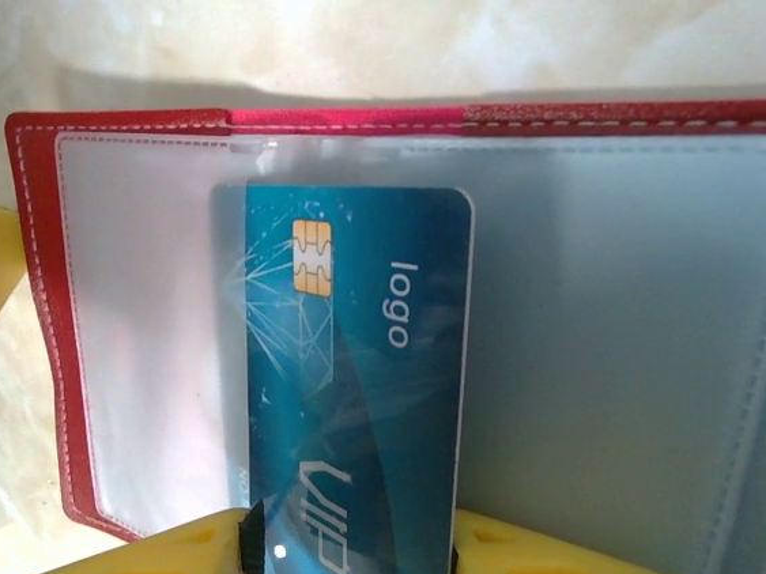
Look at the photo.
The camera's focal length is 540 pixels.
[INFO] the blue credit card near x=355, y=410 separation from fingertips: 2.8 cm
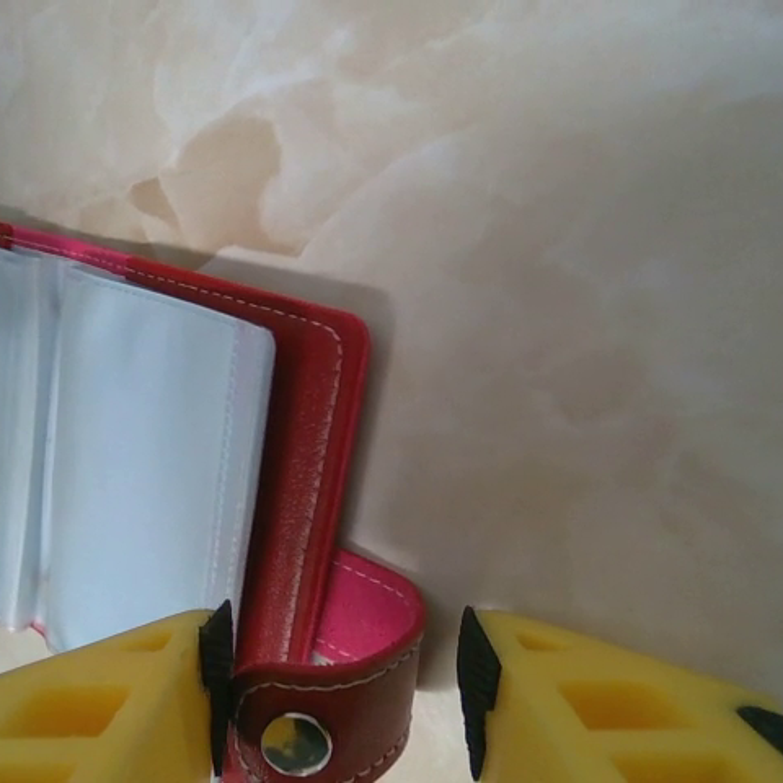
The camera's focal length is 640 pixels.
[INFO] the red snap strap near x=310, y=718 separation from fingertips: 1.2 cm
